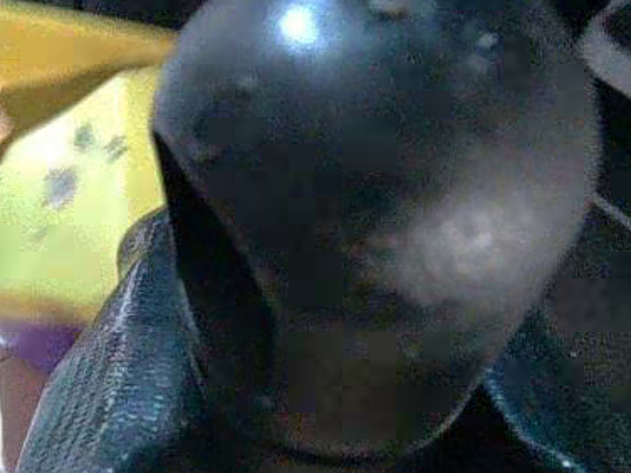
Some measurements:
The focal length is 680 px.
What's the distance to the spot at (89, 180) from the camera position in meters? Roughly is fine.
0.60 m
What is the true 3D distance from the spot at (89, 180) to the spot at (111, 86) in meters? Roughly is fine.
0.09 m
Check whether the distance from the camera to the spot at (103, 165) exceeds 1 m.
no
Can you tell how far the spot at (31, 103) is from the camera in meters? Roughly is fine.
0.61 m
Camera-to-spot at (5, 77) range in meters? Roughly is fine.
0.60 m
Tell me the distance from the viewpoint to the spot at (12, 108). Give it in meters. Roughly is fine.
0.60 m
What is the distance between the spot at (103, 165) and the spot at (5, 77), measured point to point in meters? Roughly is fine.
0.13 m
